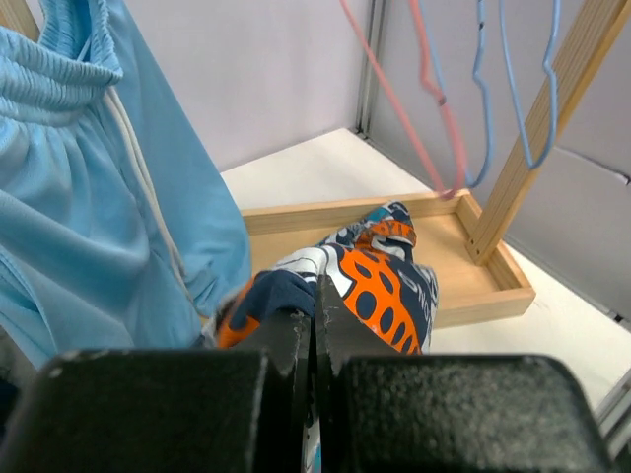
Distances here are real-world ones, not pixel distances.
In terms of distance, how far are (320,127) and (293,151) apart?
93 mm

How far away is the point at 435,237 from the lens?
65.9 centimetres

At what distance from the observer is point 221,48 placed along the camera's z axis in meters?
0.626

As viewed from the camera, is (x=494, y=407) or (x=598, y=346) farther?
(x=598, y=346)

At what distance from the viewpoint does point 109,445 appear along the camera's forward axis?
0.030 metres

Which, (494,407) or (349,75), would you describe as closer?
(494,407)

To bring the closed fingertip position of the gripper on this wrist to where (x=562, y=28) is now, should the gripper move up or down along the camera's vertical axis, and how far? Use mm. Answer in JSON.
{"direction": "up", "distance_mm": 306}

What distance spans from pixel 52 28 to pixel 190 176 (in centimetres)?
29.5

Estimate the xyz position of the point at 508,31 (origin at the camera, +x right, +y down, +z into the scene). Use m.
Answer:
(0.300, -0.321, 0.590)

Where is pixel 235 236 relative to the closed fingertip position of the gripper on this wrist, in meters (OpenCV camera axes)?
(-0.127, -0.019, 0.471)

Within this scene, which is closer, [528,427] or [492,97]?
[528,427]

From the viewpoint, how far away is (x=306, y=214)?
25.12 inches

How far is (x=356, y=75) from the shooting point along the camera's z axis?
2.744 feet

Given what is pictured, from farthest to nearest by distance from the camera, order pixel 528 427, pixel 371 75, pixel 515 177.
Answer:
pixel 371 75, pixel 515 177, pixel 528 427

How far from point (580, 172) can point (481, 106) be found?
0.646 ft

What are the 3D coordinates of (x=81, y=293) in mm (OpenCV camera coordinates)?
(-181, 43, 296)

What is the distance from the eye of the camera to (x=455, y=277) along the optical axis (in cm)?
61.0

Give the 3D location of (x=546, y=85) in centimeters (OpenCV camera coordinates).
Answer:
(26.4, -17.4, 43.3)

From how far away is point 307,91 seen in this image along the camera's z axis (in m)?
0.780

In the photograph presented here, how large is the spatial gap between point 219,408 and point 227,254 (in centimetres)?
59.5

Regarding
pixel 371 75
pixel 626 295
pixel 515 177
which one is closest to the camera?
pixel 515 177

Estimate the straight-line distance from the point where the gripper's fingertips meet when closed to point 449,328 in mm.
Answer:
467

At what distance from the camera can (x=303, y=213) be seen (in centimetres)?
63.6

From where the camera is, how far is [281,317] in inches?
3.93

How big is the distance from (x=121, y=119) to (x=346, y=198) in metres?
0.455

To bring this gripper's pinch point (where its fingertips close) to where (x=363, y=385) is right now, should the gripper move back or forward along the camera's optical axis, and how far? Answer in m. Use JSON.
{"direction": "back", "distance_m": 0.116}

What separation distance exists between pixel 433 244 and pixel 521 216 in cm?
19.4
